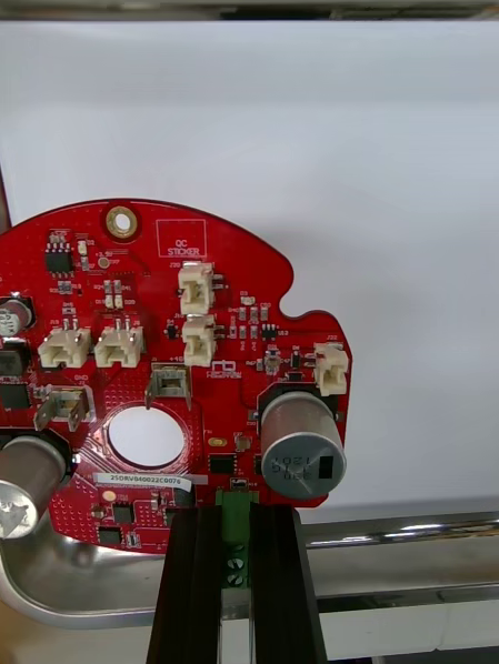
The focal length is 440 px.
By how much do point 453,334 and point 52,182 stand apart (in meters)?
0.17

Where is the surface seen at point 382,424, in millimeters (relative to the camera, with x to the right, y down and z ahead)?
(59, 41, 197)

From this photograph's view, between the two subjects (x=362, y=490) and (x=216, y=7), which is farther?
(x=362, y=490)

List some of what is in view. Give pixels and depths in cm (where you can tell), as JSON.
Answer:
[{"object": "round red circuit board", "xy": [149, 346]}, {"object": "metal tray", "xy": [428, 530], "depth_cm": 21.8}]

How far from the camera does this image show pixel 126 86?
0.447ft

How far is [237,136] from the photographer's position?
0.477 ft

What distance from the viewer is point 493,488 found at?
21.9 cm

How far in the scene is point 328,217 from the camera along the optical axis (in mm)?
159

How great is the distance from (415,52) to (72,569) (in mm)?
248

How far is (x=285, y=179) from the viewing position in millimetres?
152

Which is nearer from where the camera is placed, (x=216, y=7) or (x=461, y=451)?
(x=216, y=7)

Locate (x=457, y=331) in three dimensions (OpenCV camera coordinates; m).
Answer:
(0.086, 0.000, 0.182)

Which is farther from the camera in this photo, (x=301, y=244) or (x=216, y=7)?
(x=301, y=244)

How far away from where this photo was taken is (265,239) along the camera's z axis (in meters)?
0.16

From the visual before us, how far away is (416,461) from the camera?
0.21 meters

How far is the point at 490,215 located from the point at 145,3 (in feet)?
0.46

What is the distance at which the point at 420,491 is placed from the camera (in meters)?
0.21

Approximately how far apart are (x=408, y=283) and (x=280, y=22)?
10.2 cm
